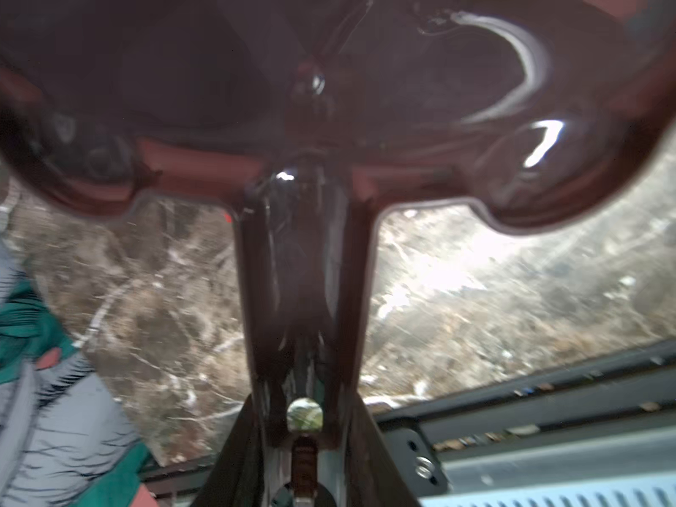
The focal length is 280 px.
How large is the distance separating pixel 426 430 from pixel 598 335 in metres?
0.14

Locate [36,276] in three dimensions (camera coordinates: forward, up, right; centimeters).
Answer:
(31.0, -2.7, -37.5)

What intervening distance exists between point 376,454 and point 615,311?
212 millimetres

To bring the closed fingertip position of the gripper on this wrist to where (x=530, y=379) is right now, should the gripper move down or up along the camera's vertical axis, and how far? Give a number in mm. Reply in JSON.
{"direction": "down", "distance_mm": 36}

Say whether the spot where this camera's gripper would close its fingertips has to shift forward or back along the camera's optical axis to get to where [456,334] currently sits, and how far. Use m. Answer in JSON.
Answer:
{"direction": "forward", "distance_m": 0.131}

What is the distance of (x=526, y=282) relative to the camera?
8.04 inches

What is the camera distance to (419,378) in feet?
0.80

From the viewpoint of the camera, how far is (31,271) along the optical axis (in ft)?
1.02

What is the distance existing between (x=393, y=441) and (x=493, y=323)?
128 mm

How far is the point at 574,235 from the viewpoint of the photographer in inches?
7.49

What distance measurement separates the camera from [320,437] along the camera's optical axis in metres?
0.07

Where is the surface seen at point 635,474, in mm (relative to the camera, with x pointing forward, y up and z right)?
(229, -143, 203)

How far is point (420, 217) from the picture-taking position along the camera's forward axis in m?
0.20

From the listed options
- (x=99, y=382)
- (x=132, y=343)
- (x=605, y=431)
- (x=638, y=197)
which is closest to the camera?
(x=638, y=197)

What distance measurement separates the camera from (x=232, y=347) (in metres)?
0.28

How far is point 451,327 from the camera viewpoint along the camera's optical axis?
0.737 ft

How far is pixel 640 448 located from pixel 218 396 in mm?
344

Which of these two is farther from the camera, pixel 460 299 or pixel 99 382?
pixel 99 382

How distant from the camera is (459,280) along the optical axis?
21.2 cm

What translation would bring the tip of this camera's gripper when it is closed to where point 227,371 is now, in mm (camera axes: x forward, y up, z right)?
(193, -67, -104)

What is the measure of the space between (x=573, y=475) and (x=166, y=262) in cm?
37.2

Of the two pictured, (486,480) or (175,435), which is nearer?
(486,480)

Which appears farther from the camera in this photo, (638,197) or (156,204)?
(156,204)

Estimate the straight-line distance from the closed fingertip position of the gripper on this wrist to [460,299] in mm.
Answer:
157

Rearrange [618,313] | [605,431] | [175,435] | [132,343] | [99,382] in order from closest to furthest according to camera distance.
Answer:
[618,313] → [605,431] → [132,343] → [175,435] → [99,382]

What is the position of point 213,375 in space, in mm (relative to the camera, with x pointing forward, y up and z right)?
(294, -122, -136)

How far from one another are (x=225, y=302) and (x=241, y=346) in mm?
45
